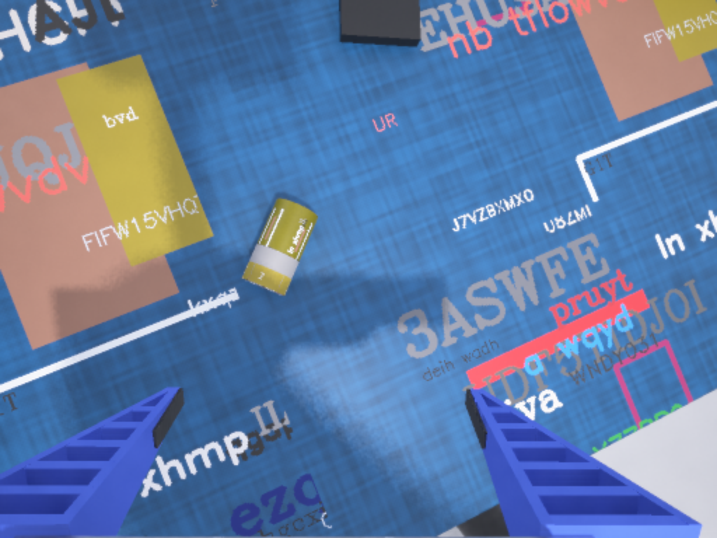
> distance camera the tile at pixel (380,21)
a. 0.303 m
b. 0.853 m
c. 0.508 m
a. 0.303 m
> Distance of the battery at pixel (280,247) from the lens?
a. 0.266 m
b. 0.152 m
a. 0.266 m
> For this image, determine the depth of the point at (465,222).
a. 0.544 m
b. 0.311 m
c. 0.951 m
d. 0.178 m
b. 0.311 m
